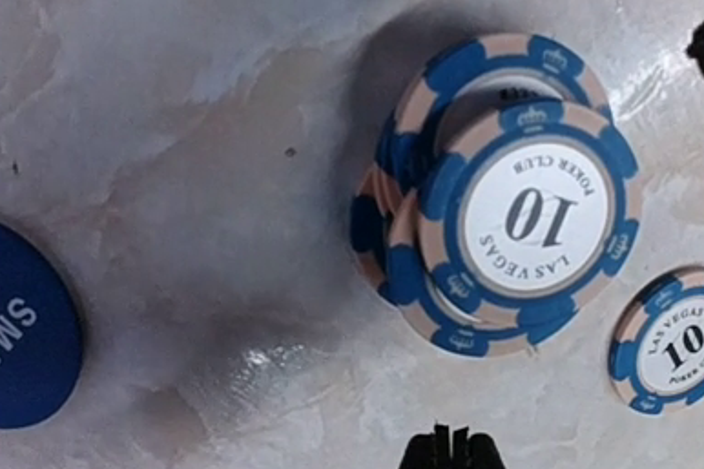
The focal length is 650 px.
### Relative to the blue chip at (677, 338), is the camera's pointing error a rightward one?
no

### If the camera pans steadily, which direction, right or left, keeps the blue chip at (677, 338) in view the longest?
right

